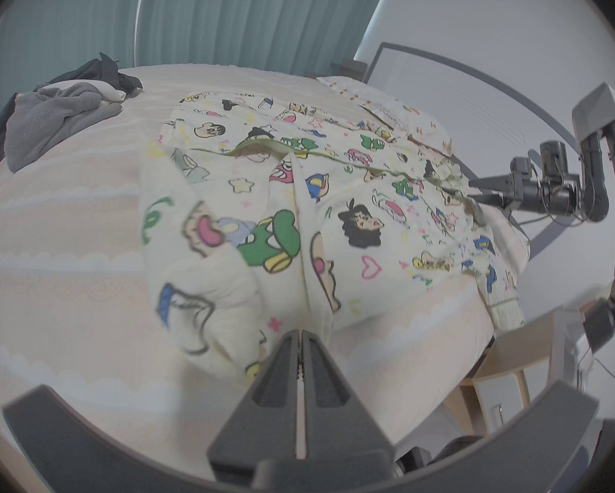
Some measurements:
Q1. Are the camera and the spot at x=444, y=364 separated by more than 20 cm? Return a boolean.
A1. False

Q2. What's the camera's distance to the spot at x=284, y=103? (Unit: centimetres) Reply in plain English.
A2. The spot at x=284, y=103 sits about 30.2 cm away.

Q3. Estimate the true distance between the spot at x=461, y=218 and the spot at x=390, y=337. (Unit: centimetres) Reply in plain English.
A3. Looks like 27.6 cm.

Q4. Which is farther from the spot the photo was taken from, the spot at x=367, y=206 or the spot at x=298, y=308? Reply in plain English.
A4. The spot at x=367, y=206, it's more distant.

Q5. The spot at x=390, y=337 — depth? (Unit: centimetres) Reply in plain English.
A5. The depth is 11.4 cm.

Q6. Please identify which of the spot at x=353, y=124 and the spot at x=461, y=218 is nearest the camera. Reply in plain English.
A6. Closer: the spot at x=461, y=218

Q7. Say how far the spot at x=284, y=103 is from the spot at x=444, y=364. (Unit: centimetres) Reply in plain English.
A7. It comes to 44.3 cm.

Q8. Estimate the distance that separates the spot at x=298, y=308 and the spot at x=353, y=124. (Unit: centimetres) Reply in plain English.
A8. It comes to 41.1 cm.

